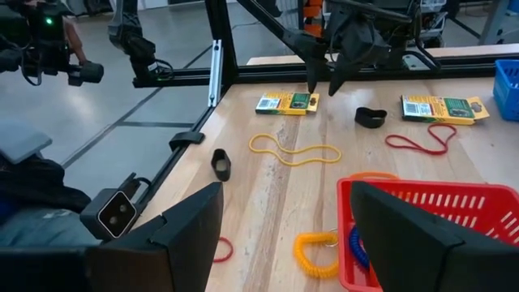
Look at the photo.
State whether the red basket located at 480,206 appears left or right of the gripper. right
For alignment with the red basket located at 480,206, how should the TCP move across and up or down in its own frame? 200 millimetres right and 85 millimetres down
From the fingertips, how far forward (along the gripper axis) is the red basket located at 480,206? about 118 millimetres
